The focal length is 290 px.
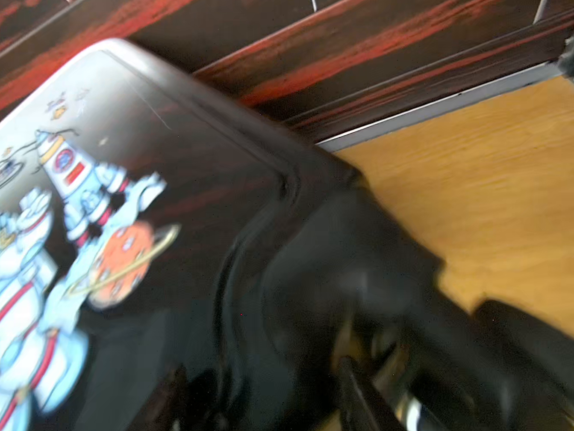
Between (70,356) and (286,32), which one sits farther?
(286,32)

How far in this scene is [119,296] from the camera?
13.2 centimetres

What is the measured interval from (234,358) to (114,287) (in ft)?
0.248

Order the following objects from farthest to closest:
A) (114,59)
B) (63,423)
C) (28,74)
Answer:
(28,74), (114,59), (63,423)

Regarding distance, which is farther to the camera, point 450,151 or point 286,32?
point 450,151

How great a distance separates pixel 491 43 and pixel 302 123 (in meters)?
0.229

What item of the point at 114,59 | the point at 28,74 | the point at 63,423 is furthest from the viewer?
the point at 28,74

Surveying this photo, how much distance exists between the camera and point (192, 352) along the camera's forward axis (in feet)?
0.361

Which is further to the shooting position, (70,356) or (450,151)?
(450,151)

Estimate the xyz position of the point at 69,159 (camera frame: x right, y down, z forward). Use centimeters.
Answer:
(-15.3, -3.7, 18.2)

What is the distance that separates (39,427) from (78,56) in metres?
0.316

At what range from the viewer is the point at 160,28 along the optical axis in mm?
274

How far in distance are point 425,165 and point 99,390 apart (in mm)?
378

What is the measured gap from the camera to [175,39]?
0.933 ft

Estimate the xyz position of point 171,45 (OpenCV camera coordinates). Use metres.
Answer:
(-0.124, -0.169, 0.289)

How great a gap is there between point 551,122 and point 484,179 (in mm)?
96

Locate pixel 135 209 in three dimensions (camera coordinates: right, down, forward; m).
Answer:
(-0.085, -0.003, 0.150)

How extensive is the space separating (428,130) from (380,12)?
0.492ft

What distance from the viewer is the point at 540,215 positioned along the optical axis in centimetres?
31.2

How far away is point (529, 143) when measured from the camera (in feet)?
1.155

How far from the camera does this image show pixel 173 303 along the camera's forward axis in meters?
0.125

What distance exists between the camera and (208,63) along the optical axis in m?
0.314

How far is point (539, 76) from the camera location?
389mm
